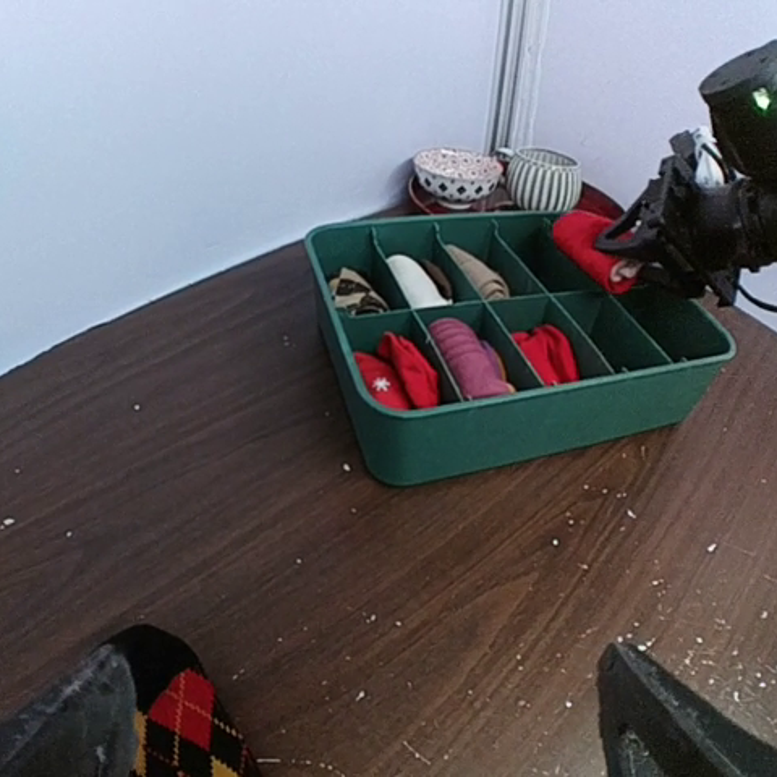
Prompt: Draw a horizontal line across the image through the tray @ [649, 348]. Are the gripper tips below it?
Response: Yes

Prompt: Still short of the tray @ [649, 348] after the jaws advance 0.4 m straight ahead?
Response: No

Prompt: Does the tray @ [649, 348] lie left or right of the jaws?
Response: Right

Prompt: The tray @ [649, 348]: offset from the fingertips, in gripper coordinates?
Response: Right by 0.223 m, down by 0.039 m, forward by 0.313 m

